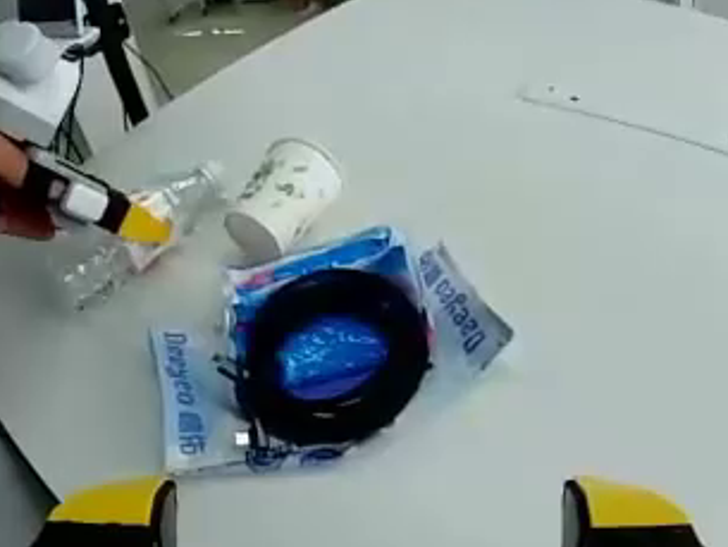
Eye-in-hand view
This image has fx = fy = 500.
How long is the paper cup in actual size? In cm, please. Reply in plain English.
Judging from the image, the paper cup is about 9.6 centimeters long.
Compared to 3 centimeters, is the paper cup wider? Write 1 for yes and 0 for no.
1
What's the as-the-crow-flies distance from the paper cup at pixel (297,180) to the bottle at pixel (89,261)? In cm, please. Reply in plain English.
The direct distance between the paper cup at pixel (297,180) and the bottle at pixel (89,261) works out to 19.7 centimeters.
